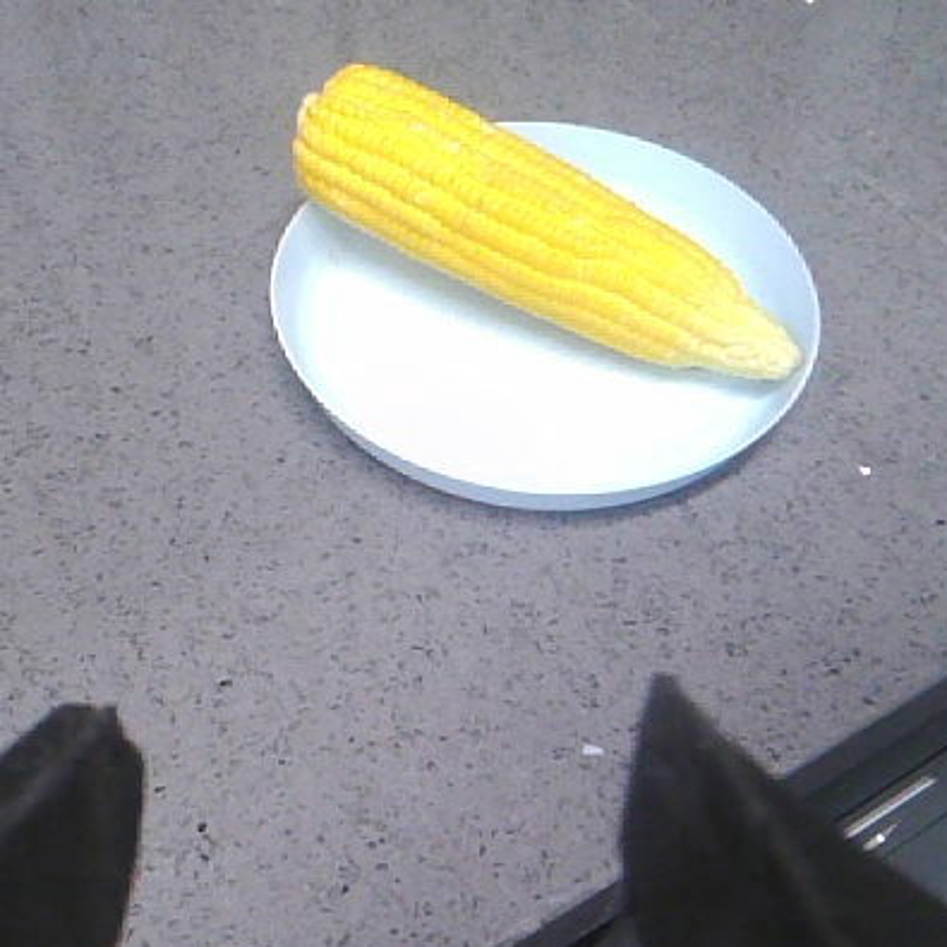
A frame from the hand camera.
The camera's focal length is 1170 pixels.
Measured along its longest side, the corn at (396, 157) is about 183 mm.
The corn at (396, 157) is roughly 46 mm across.
